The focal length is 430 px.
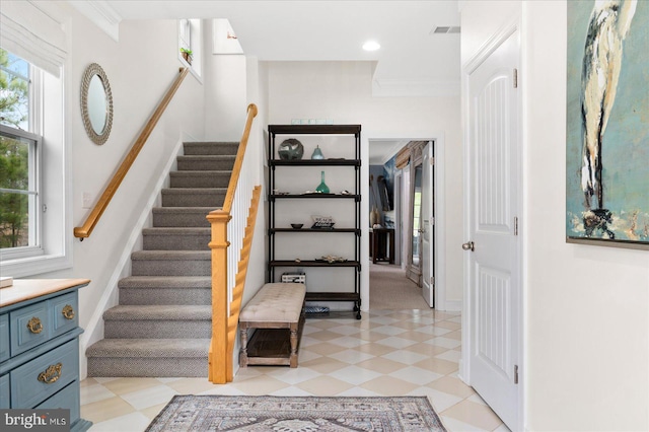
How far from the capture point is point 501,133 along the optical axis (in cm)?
231

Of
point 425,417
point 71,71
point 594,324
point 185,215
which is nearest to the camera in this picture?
point 594,324

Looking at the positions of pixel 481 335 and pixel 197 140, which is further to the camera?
pixel 197 140

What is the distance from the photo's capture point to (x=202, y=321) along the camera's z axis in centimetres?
310

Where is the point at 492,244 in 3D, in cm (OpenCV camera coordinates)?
(95, 16, 242)

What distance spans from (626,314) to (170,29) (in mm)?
4895

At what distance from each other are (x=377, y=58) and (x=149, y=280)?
2877mm

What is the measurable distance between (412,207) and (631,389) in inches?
247

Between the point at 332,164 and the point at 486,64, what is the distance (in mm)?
2509

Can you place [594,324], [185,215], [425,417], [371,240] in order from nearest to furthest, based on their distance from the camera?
1. [594,324]
2. [425,417]
3. [185,215]
4. [371,240]

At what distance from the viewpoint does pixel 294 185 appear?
505 centimetres

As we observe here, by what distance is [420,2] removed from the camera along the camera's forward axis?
300cm

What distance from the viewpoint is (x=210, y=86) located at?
19.9ft

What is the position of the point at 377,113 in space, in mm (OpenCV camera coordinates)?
(622, -1202, 5000)

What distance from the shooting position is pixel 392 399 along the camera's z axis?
255 centimetres

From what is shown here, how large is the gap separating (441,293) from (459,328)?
79 cm

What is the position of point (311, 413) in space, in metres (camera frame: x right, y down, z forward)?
(-0.07, 1.08, 2.35)

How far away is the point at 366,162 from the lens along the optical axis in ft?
16.3

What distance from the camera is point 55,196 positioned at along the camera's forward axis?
8.76ft

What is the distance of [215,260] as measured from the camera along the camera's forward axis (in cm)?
283

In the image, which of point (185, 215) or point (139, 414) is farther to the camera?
point (185, 215)

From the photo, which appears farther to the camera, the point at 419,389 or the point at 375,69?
the point at 375,69

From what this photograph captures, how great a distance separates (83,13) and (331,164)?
2.71 m
